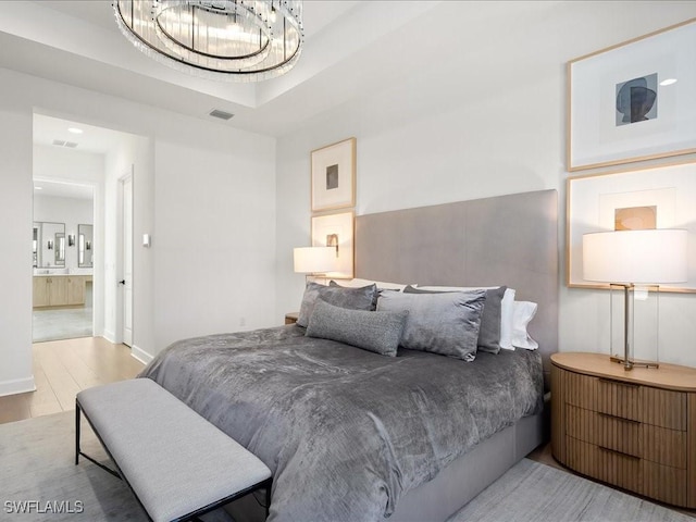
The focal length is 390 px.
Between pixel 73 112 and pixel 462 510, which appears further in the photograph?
pixel 73 112

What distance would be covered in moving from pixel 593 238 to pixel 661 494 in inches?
49.8

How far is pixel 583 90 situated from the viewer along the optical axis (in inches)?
97.7

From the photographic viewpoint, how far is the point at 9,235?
341 cm

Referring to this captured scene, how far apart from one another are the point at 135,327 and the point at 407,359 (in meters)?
4.01

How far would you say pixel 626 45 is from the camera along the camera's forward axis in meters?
2.31

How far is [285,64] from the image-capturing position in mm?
2373

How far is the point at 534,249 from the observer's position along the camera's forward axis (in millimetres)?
2623

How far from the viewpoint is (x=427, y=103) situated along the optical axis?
336 cm

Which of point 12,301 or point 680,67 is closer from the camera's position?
point 680,67

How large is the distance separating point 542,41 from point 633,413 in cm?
240

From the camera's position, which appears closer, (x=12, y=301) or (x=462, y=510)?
(x=462, y=510)

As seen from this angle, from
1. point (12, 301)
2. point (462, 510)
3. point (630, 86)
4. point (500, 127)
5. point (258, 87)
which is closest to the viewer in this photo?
point (462, 510)

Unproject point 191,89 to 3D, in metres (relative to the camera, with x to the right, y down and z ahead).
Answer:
(-1.52, -1.67, 3.76)

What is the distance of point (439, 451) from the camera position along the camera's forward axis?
1.58m

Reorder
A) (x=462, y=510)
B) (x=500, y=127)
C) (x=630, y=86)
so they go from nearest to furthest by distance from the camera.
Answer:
(x=462, y=510)
(x=630, y=86)
(x=500, y=127)

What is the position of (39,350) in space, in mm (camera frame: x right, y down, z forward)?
(-3926, 1142, 4922)

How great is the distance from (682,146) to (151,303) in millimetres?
4676

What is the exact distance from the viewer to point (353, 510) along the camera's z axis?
4.02ft

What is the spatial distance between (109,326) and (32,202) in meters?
2.81

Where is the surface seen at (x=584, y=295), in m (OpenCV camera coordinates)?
(1.51, 0.22, 2.47)

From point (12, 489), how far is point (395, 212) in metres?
3.10

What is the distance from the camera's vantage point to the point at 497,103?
2.92 m
